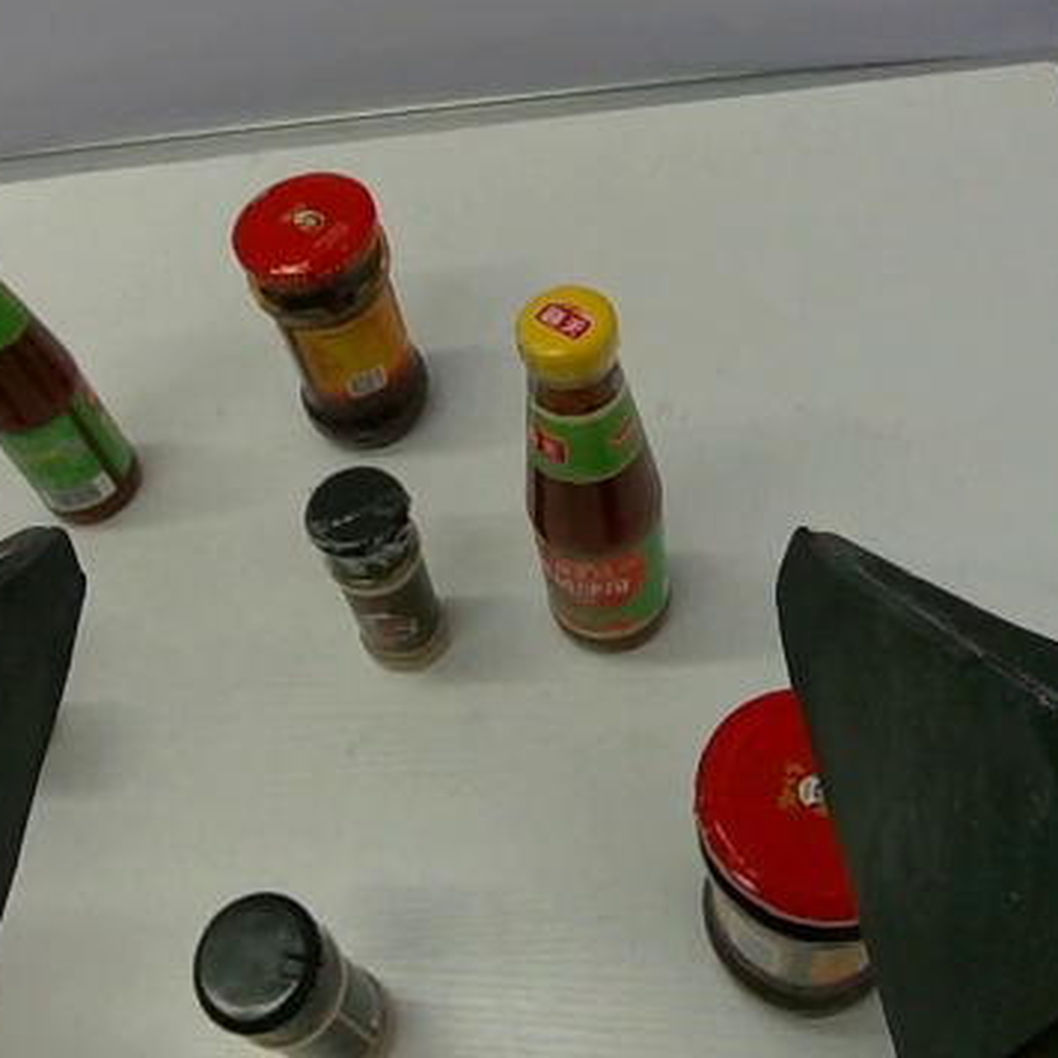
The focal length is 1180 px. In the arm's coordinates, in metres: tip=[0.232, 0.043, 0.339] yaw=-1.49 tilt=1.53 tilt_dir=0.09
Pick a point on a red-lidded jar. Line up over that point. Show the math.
Red-lidded jar: pixel (777, 899)
Going straight down, the gripper lands at: (621, 1040)
Gap right in the picture ≈ 0.051 m
Gap up in the picture ≈ 0.012 m
Picture right, in the arm's axes = (cos(yaw), sin(yaw)) = (cos(-1.49), sin(-1.49)) = (0.081, -0.997)
Picture up, in the arm's axes = (-sin(yaw), cos(yaw)) = (0.997, 0.081)
Move = gap right * picture right + gap up * picture up = 0.051 * (0.081, -0.997) + 0.012 * (0.997, 0.081) = (0.016, -0.050) m
Goal = tip + move = (0.232, 0.043) + (0.016, -0.050) = (0.248, -0.007) m
Length of the move = sqrt(0.016^2 + (-0.050)^2) = 0.052 m
Lined up before moving (within 0.02 m)? 0.052 >= 0.02, so no
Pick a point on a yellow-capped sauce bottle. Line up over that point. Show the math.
Yellow-capped sauce bottle: pixel (25, 390)
Going straight down, the gripper lands at: (621, 1040)
Gap right in the picture ≈ -0.235 m
Gap up in the picture ≈ 0.253 m
Picture right, in the arm's axes = (cos(yaw), sin(yaw)) = (cos(-1.49), sin(-1.49)) = (0.081, -0.997)
Picture up, in the arm's axes = (-sin(yaw), cos(yaw)) = (0.997, 0.081)
Move = gap right * picture right + gap up * picture up = -0.235 * (0.081, -0.997) + 0.253 * (0.997, 0.081) = (0.233, 0.255) m
Goal = tip + move = (0.232, 0.043) + (0.233, 0.255) = (0.465, 0.298) m
Length of the move = sqrt(0.233^2 + 0.255^2) = 0.345 m
Lined up before moving (within 0.02 m)? 0.345 >= 0.02, so no
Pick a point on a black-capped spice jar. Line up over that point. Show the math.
Black-capped spice jar: pixel (274, 985)
Going straight down, the gripper lands at: (621, 1040)
Gap right in the picture ≈ -0.095 m
Gap up in the picture ≈ 0.001 m
Picture right, in the arm's axes = (cos(yaw), sin(yaw)) = (cos(-1.49), sin(-1.49)) = (0.081, -0.997)
Picture up, in the arm's axes = (-sin(yaw), cos(yaw)) = (0.997, 0.081)
Move = gap right * picture right + gap up * picture up = -0.095 * (0.081, -0.997) + 0.001 * (0.997, 0.081) = (-0.007, 0.095) m
Goal = tip + move = (0.232, 0.043) + (-0.007, 0.095) = (0.225, 0.138) m
Length of the move = sqrt((-0.007)^2 + 0.095^2) = 0.095 m
Lined up before moving (within 0.02 m)? 0.095 >= 0.02, so no
